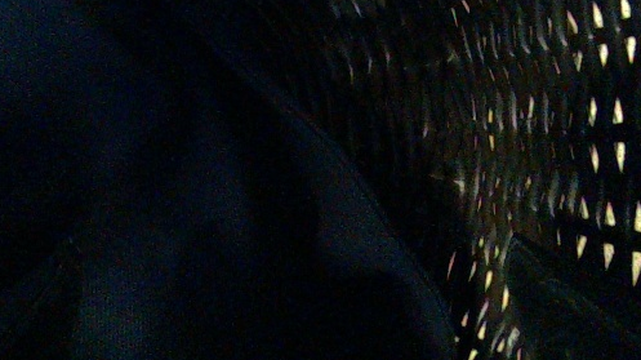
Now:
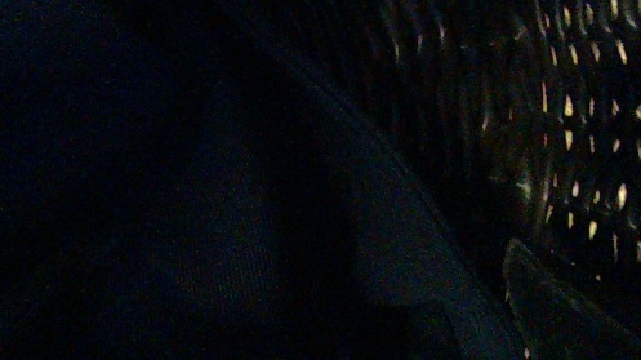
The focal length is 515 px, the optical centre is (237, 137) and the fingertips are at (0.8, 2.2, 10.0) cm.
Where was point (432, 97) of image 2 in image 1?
[382, 110]
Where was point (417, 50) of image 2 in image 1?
[368, 72]
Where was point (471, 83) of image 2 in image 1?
[413, 98]
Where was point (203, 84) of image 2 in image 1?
[191, 94]
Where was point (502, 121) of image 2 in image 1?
[439, 129]
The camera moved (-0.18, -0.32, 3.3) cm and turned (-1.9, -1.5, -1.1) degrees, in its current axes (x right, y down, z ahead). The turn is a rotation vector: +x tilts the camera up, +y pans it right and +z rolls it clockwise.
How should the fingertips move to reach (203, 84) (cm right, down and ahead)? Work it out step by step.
Same point in image 1: (191, 94)
Lens distortion: small
Without the rotation = (191, 94) rotated by (1.9, 1.5, 1.1) degrees = (205, 76)
Shift in y = 76 − 84 = -8 px, too small to triangulate
Depth ≈ 10.9 cm
Right of the camera = (x − centre x) × depth / focal length = (203 − 237) × 10.9 / 515 = -0.7 cm
Down from the camera = (y − centre y) × depth / focal length = (84 − 137) × 10.9 / 515 = -1.1 cm
Offset = (right, down, depth) − fingertips = (-0.7, -1.1, 10.9) − (0.8, 2.2, 10.0) = (-1.5, -3.3, 0.9) cm
Between the fingers? no
